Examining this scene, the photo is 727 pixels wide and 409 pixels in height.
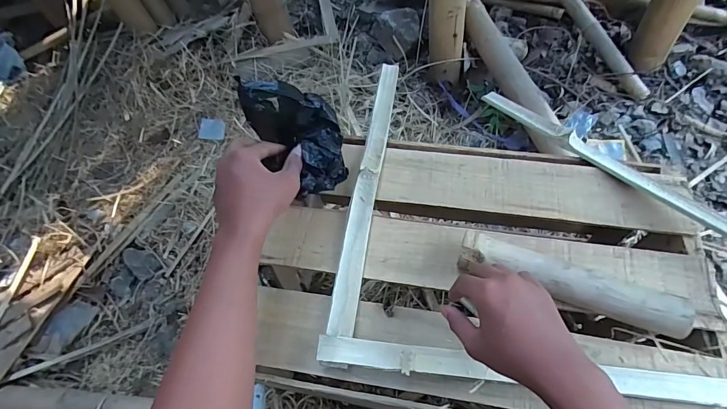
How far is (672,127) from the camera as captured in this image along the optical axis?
988 millimetres

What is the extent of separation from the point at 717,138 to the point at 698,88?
0.15 m

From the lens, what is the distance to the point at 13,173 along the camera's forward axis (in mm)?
1047

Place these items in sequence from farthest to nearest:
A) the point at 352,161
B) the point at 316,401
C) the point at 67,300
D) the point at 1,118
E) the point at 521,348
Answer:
the point at 1,118 > the point at 67,300 > the point at 316,401 > the point at 352,161 > the point at 521,348

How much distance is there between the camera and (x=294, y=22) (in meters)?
1.29

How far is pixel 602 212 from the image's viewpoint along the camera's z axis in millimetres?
513

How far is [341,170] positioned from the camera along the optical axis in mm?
527

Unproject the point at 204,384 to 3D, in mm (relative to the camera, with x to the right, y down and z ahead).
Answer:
(-136, 153, 327)

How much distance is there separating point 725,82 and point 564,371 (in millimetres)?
1157

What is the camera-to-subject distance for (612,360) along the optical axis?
42.3 centimetres

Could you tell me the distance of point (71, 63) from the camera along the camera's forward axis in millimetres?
1272

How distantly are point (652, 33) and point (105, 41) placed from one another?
68.10 inches

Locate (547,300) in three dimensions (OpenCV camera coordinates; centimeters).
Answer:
(17.3, 9.1, 36.1)

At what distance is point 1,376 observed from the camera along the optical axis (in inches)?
29.25

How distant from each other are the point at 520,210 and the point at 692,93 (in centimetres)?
87.0

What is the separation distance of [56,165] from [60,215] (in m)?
0.24

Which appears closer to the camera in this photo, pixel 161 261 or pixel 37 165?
pixel 161 261

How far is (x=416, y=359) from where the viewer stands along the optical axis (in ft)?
1.39

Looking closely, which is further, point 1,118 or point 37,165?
point 1,118

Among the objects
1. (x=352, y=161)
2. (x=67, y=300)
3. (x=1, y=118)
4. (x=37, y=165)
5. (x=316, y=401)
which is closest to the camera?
(x=352, y=161)

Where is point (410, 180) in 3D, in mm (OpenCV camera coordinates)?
(69, -36, 563)

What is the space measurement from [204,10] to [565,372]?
5.163 feet
